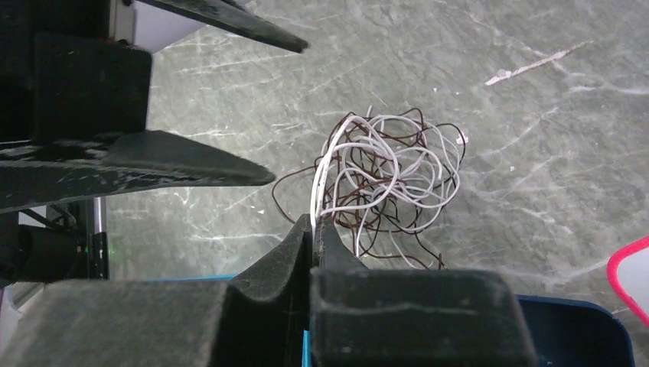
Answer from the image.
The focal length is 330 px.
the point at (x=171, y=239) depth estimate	15.3 in.
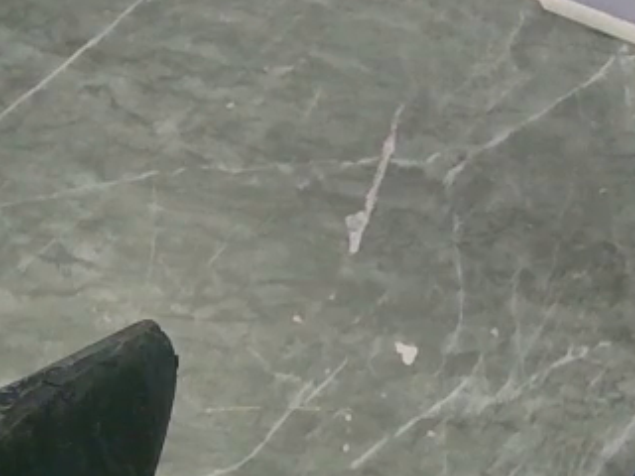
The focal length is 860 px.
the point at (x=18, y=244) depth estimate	18.9 in.
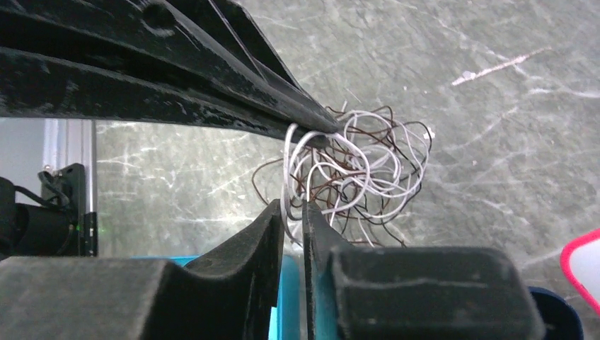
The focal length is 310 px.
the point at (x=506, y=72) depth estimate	12.9 in.
